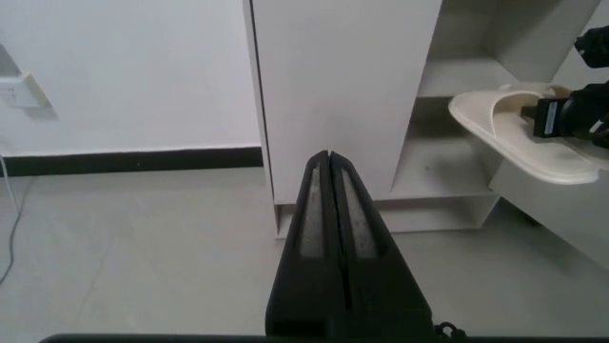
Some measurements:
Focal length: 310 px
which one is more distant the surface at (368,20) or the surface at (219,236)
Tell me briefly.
The surface at (219,236), it's more distant.
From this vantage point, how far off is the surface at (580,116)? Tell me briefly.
The depth is 0.310 m.
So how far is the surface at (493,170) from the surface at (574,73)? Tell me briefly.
My estimate is 0.229 m.
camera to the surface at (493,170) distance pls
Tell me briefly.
0.609 m or so.
